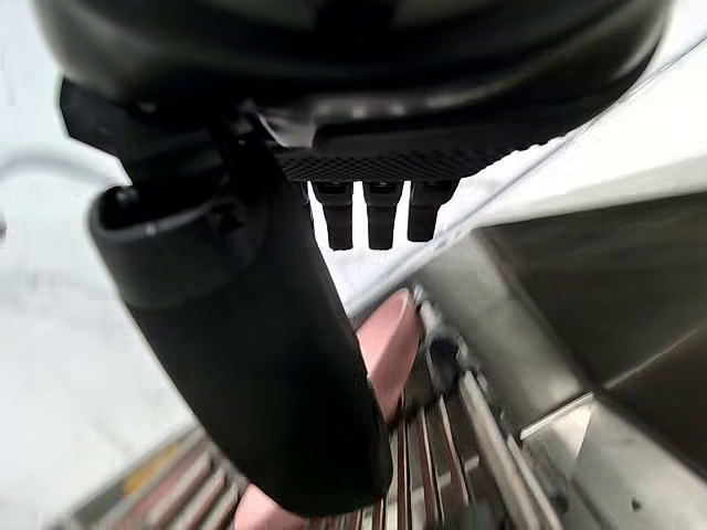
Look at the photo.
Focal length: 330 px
Input: From the camera's viewpoint, is pixel [76, 424] closer in than pixel [293, 299]?
Output: no
Input: Depth of pixel [249, 406] from the viewer in cm? Number only.
Output: 6.6
Input: Can you see whether pixel [280, 297] or pixel [48, 109] is farther from the camera?
Output: pixel [48, 109]
Input: Is it the case that pixel [70, 298] lies farther from the camera than pixel [537, 414]?
Output: yes
